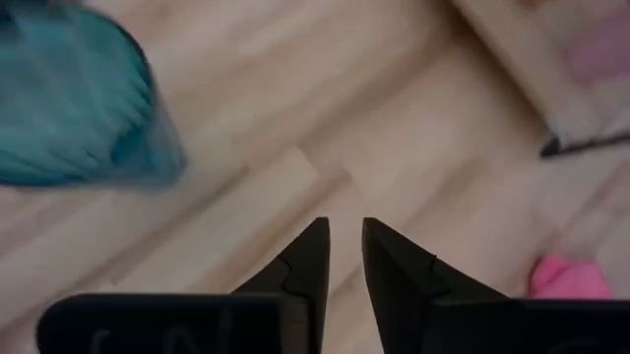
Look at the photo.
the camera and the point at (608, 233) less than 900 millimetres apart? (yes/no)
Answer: yes
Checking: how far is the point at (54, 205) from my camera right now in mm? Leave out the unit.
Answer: 272
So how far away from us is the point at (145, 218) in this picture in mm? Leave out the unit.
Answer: 284
